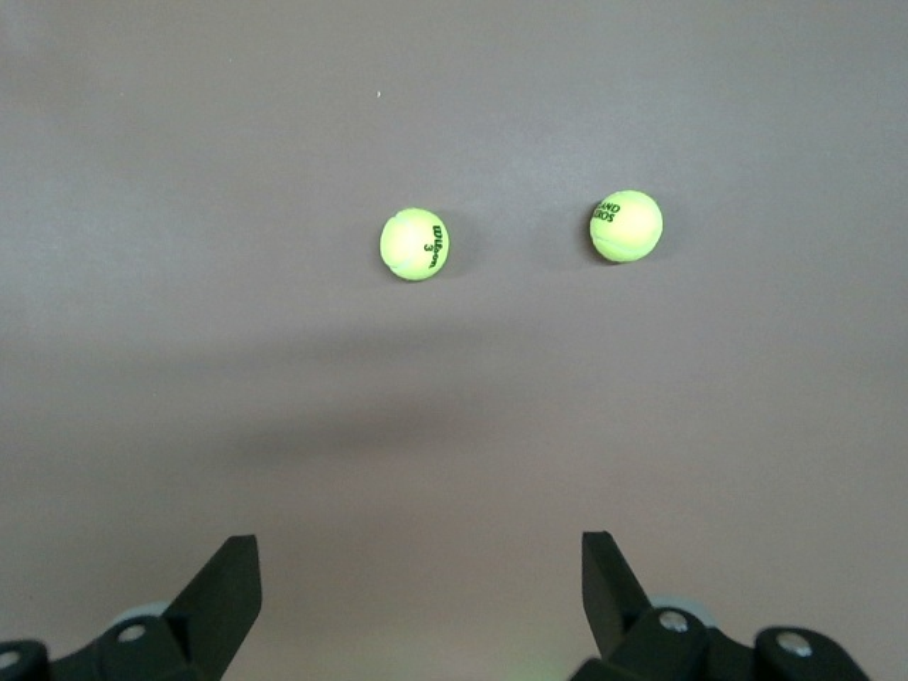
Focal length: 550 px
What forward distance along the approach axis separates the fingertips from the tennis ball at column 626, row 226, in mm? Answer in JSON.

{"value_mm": 360}

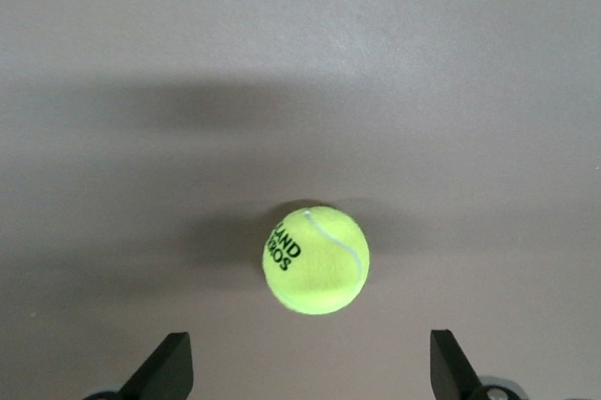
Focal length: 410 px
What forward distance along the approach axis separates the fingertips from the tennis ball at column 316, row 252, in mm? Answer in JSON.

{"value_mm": 71}

